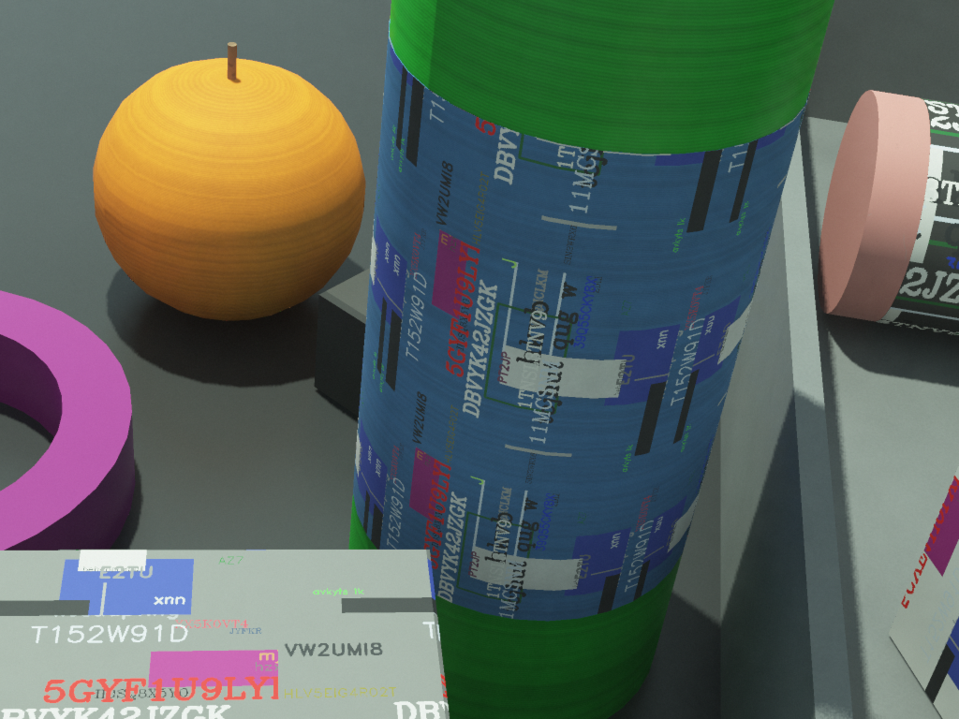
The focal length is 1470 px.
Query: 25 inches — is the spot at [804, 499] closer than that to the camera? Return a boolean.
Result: true
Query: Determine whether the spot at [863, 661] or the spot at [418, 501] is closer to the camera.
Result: spot at [418, 501]
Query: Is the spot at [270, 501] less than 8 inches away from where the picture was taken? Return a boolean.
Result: false
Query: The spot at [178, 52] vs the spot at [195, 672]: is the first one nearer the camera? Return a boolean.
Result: false
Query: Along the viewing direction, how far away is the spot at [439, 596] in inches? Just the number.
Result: 11.9
